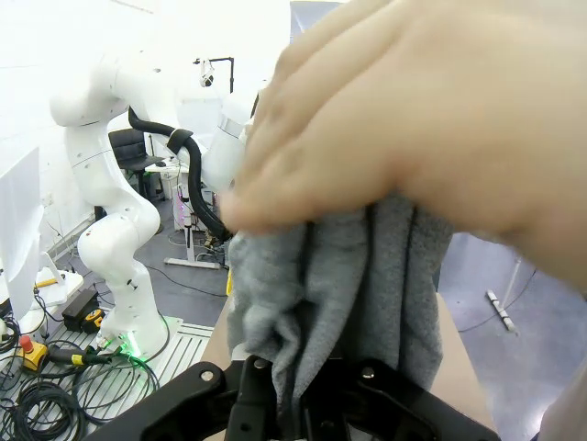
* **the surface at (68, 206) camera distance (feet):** 9.0
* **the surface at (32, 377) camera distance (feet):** 2.0
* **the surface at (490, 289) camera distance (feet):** 8.0
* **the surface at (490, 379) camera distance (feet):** 5.1
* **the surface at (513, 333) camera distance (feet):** 6.3
